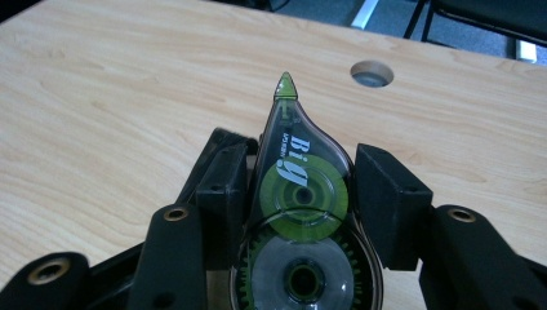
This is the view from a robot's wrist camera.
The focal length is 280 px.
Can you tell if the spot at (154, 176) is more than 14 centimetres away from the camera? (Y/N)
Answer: Y
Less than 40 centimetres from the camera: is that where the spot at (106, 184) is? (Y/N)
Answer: Y
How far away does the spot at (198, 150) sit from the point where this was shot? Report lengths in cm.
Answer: 27.4 centimetres, roughly.
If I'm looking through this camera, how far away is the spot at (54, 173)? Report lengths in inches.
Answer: Its depth is about 10.5 inches.
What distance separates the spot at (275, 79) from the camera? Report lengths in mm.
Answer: About 329 millimetres from the camera.
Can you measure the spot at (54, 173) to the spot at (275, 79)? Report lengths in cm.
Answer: 24.5 centimetres
